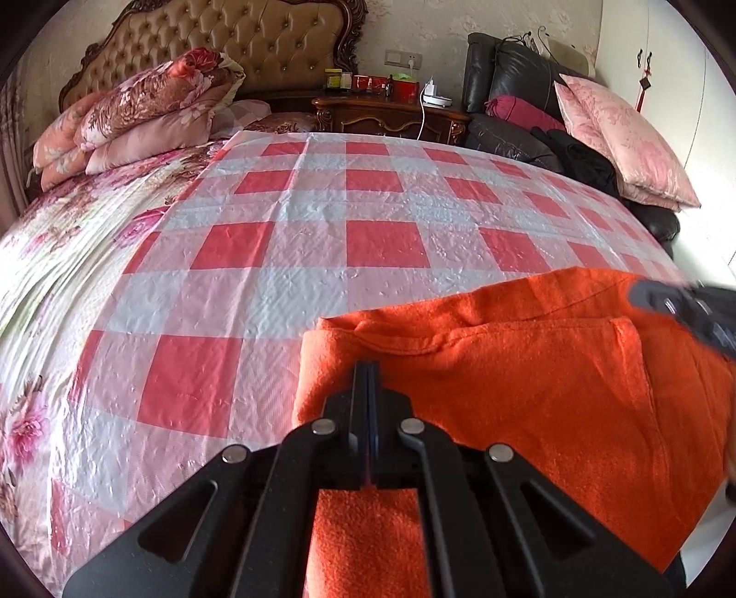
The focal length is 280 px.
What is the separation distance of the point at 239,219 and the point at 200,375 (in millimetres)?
145

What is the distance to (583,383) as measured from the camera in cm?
12.3

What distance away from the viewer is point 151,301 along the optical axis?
0.155 meters

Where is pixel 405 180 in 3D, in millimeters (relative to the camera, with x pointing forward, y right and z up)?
(288, 43, 134)

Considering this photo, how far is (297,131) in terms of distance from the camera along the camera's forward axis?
0.903m

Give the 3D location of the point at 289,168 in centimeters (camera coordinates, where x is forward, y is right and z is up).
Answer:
(29.4, -9.0, 15.6)

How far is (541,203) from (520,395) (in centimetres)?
29.8

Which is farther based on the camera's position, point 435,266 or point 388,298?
point 435,266

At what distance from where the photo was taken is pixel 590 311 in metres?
0.152

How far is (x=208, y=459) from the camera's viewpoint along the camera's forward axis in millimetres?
99

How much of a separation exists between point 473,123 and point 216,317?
3.613ft

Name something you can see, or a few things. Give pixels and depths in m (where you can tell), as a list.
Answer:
- wooden nightstand [391,115]: 0.869 m
- red-and-white checked sheet [321,221]: 0.222 m
- tufted headboard [221,41]
- black leather sofa [514,92]: 0.799 m
- orange pants [528,376]: 0.124 m

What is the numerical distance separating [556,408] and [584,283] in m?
0.105

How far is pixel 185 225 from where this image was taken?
0.696 ft

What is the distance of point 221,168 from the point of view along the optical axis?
11.73 inches

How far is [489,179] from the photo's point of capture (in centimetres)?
32.7

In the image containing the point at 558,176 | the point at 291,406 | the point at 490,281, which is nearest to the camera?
the point at 291,406

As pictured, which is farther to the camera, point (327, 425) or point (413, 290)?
point (413, 290)
